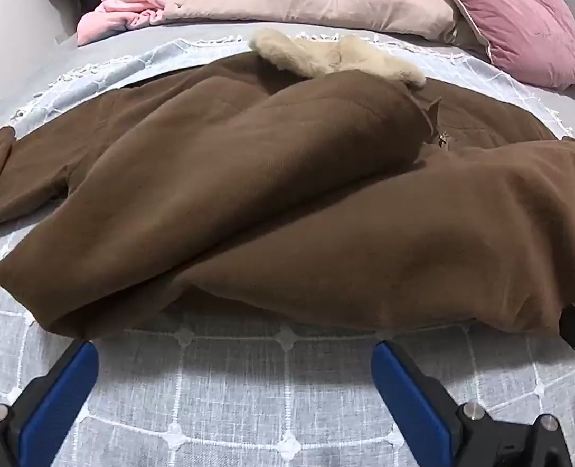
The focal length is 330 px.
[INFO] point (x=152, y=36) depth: 0.701 metres
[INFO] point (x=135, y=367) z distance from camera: 0.170 metres
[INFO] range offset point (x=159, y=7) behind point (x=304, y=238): 0.556 metres
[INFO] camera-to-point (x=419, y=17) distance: 0.640 metres
